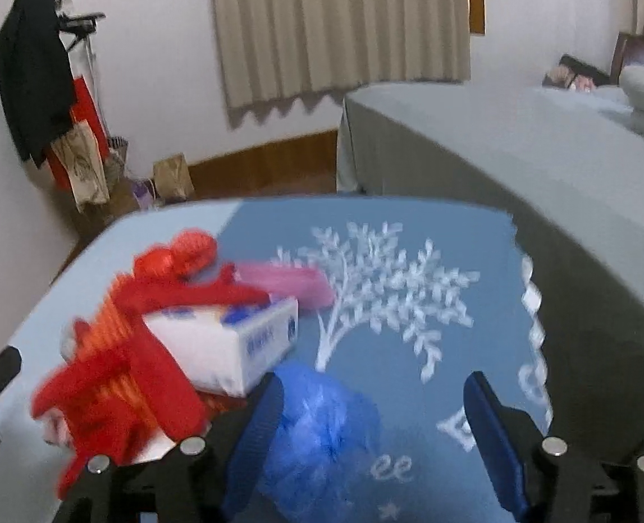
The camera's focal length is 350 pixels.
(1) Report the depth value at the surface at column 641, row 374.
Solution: About 28.4 centimetres.
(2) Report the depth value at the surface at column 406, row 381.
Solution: About 20.3 centimetres.
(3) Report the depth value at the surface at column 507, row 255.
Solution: About 29.0 centimetres.
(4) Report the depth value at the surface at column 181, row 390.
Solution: About 12.7 centimetres.
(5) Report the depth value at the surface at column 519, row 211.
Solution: About 53.2 centimetres.
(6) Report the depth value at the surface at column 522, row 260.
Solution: About 28.6 centimetres.
